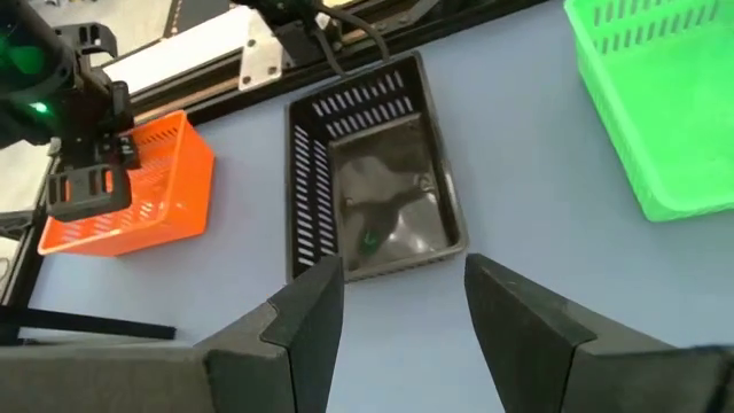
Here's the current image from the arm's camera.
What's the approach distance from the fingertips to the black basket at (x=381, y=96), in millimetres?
Estimated 199 millimetres.
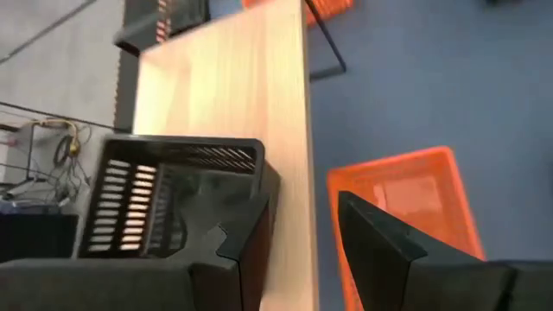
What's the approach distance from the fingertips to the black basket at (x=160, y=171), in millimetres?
Estimated 142 millimetres.
